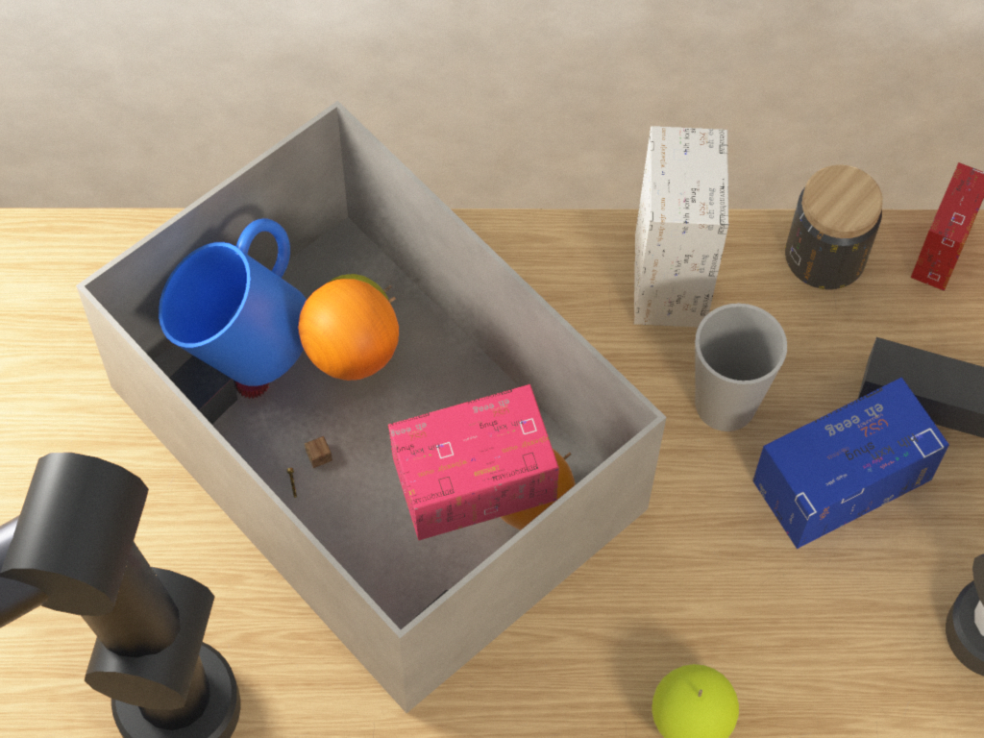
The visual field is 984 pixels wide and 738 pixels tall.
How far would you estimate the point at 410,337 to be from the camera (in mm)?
1692

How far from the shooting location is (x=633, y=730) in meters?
1.537

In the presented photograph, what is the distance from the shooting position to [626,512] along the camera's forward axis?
5.194 ft

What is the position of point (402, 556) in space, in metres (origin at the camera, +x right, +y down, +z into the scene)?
(-0.072, 0.151, 1.599)

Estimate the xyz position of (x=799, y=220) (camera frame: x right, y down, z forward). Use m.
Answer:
(0.257, -0.124, 1.665)

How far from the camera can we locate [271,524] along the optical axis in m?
1.497

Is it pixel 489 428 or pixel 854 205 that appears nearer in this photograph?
pixel 489 428

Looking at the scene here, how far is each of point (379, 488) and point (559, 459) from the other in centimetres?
15.8

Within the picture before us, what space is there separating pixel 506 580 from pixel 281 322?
0.916 ft

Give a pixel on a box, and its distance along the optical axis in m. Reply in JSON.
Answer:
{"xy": [950, 227], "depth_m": 1.659}

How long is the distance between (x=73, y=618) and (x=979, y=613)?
70.8 centimetres

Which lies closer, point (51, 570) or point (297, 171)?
point (51, 570)

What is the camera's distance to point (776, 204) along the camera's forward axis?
2389 mm

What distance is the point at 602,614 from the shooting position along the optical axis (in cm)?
158.1

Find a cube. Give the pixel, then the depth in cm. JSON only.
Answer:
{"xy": [205, 387], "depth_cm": 162.3}

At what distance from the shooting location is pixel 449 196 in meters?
2.370

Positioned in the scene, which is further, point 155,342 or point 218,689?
point 155,342

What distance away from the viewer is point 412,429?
4.865ft

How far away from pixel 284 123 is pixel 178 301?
2.206 ft
